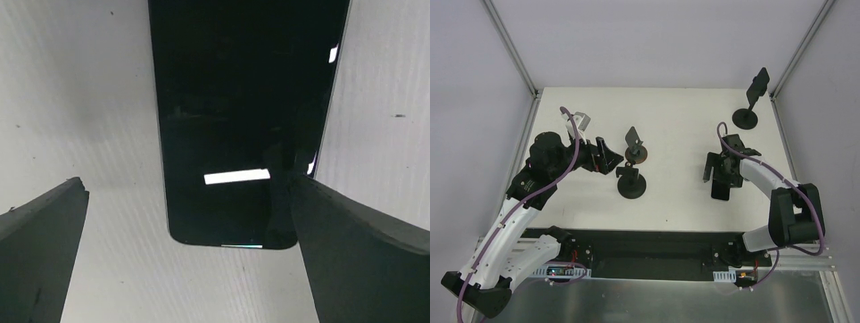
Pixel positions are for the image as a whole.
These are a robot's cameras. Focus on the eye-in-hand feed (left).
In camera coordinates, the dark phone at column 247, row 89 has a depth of 14.2 centimetres.
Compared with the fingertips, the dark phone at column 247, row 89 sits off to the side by 2.5 centimetres right.
